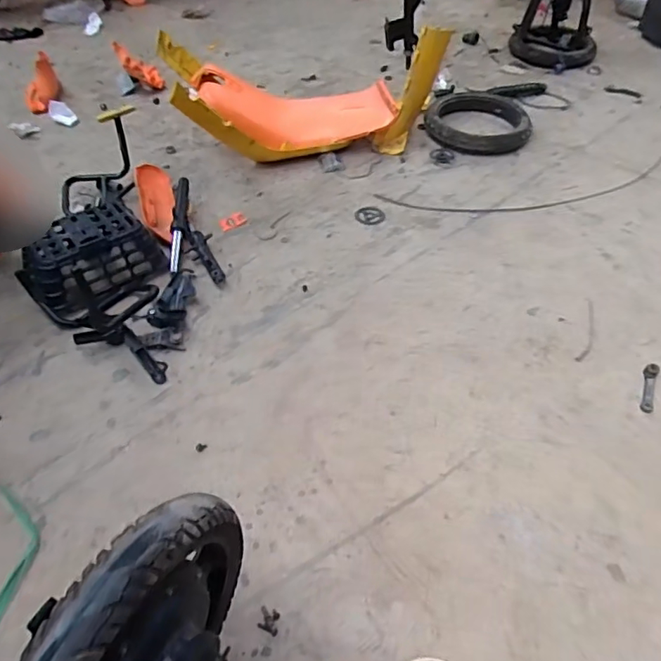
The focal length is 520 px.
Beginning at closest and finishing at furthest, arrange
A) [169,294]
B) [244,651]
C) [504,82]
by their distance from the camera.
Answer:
[244,651]
[169,294]
[504,82]

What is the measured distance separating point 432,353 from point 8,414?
89.6 cm

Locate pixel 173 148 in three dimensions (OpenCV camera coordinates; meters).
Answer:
(-0.528, -0.611, 1.763)

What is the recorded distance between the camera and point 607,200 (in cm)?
158.0

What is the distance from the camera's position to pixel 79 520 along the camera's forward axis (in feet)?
2.985

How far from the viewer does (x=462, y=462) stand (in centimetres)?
100.4

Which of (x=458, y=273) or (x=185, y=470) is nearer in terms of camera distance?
(x=185, y=470)

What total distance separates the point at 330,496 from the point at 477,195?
3.522ft

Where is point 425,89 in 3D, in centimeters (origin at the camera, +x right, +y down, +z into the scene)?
(29.4, -74.3, 162.0)

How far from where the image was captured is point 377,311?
123.7cm

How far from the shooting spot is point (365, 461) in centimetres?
99.5

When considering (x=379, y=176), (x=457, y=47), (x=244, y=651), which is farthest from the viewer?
(x=457, y=47)

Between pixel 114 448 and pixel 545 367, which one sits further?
pixel 545 367

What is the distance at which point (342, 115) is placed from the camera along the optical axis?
1.802m

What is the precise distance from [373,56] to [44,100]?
4.402ft

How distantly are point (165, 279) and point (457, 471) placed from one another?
0.820m

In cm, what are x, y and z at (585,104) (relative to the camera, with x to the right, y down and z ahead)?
(92.2, -81.7, 189.8)

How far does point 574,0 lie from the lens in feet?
7.341

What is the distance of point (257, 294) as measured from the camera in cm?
133.1

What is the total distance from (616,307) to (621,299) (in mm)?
35

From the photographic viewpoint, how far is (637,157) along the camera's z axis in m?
1.737

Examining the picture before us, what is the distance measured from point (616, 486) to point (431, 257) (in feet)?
2.240

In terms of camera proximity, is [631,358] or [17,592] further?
[631,358]
